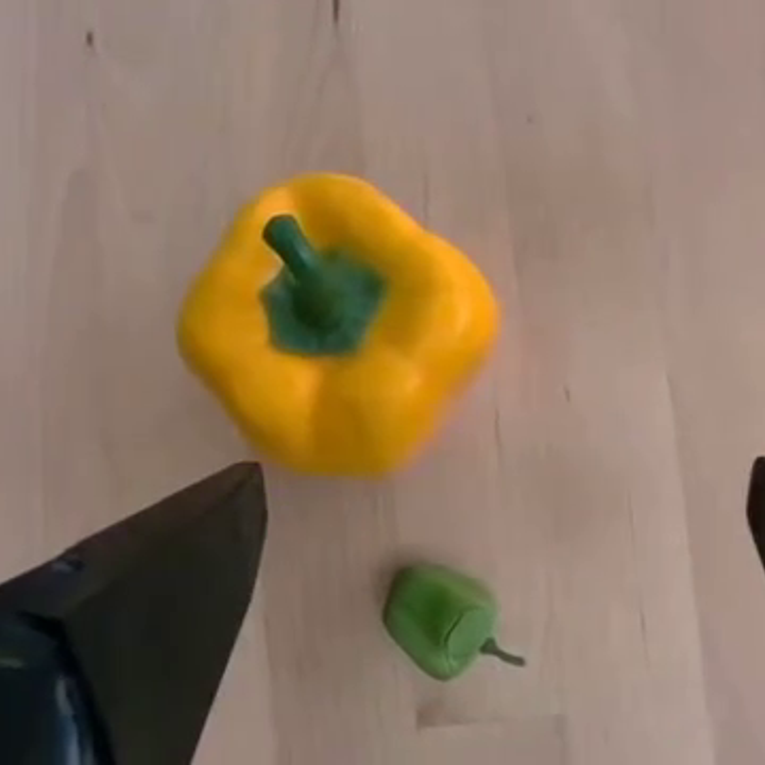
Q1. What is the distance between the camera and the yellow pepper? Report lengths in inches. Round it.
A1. 6 in

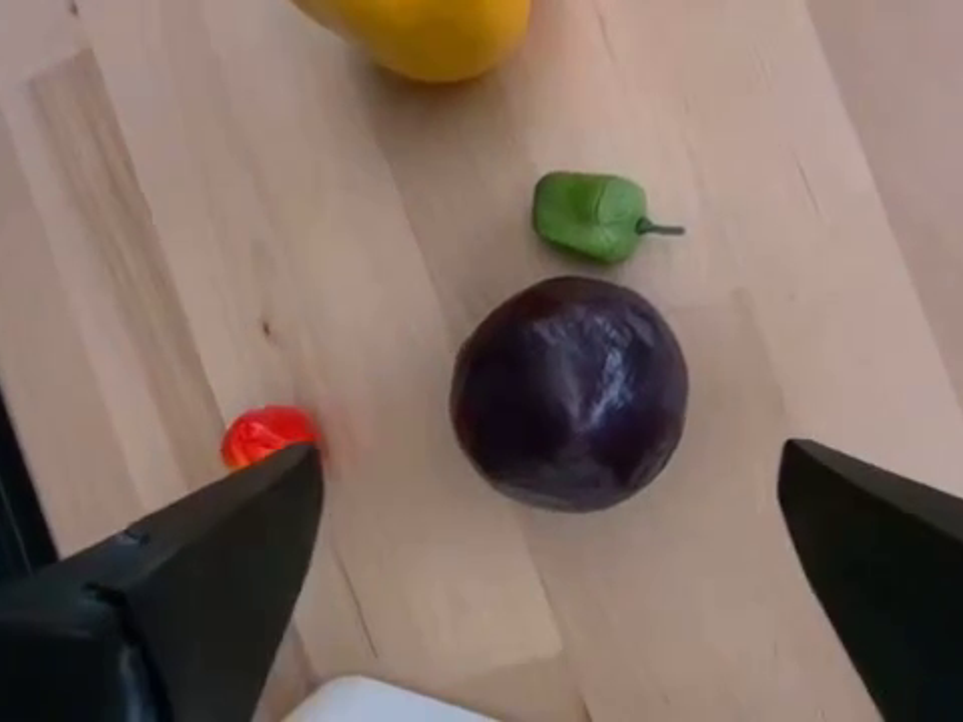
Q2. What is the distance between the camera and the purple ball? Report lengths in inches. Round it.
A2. 6 in

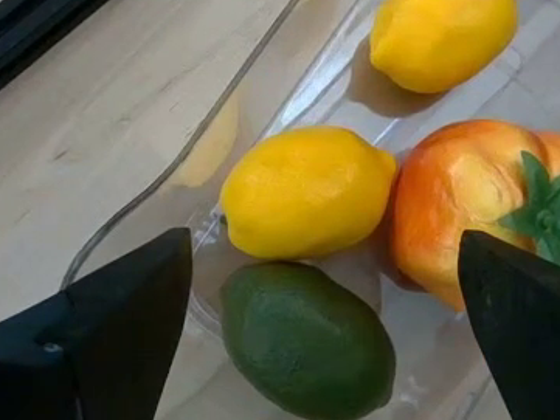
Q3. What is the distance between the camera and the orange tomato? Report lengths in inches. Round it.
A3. 7 in

